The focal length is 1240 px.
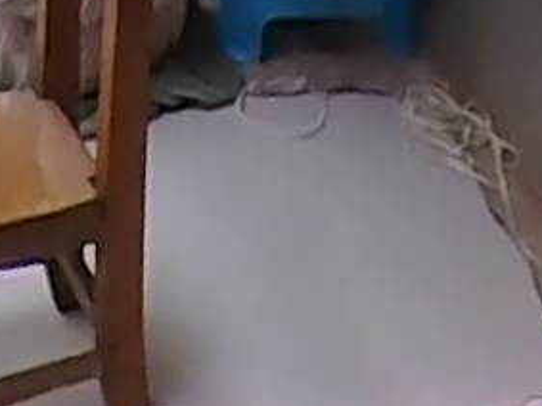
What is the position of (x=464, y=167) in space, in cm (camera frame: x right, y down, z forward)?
(27.1, -4.9, 172.2)

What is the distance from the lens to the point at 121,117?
1070 mm

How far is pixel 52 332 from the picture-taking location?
1.391m

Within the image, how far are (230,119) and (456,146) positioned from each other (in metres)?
0.331

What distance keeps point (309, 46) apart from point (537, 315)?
866mm

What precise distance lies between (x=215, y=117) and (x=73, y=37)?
0.539m

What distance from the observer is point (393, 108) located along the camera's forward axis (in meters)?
1.906

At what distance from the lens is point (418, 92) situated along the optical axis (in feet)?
6.412

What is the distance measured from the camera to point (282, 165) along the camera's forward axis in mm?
1673

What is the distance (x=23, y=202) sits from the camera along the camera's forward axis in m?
1.091

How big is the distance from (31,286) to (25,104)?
214 millimetres

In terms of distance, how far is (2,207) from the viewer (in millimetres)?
1083

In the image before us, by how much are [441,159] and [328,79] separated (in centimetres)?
42.4

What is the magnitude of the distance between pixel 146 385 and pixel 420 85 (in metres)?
0.930

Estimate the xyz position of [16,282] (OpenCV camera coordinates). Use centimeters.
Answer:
(-26.9, 8.4, 137.2)

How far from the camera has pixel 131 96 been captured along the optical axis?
1.071 meters

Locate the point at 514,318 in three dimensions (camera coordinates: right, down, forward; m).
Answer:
(0.268, 0.128, 1.355)

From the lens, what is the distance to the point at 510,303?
1.387 m
